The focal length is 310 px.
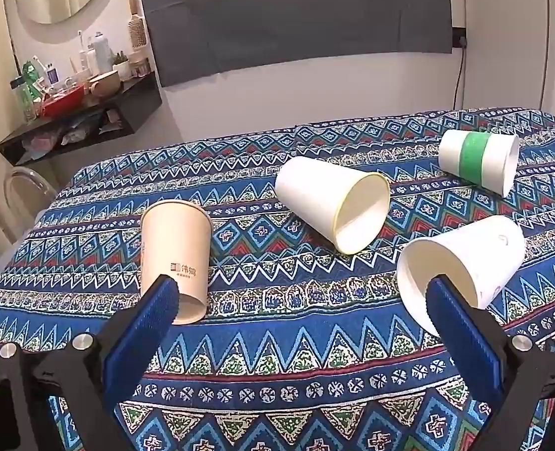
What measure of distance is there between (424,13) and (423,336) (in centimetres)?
117.7

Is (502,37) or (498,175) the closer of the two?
(498,175)

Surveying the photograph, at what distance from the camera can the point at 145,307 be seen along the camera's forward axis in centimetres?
9.2

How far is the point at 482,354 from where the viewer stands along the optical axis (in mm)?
65

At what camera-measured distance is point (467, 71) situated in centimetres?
96.8

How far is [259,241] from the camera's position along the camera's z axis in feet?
0.99

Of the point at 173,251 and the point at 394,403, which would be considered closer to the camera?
the point at 394,403

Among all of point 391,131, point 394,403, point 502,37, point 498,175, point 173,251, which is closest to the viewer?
point 394,403

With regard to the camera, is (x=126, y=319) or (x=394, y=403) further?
(x=394, y=403)

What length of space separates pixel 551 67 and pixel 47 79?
1.78 m

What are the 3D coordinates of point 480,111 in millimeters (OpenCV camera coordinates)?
(395, -214, 472)

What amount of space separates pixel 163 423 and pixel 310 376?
0.11 meters

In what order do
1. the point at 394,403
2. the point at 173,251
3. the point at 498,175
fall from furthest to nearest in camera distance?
the point at 498,175 > the point at 173,251 > the point at 394,403

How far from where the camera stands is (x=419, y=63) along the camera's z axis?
0.99 m

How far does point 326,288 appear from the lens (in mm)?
246

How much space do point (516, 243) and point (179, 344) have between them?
10.52 inches

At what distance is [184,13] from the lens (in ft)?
2.81

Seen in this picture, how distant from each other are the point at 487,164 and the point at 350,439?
0.957 ft

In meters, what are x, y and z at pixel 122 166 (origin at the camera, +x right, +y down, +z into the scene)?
(-0.274, -0.097, 0.486)

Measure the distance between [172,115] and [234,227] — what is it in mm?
973

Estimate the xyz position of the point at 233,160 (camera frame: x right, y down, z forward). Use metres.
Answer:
(-0.064, -0.092, 0.434)

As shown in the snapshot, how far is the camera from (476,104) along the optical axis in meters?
0.98

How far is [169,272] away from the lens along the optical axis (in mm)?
211
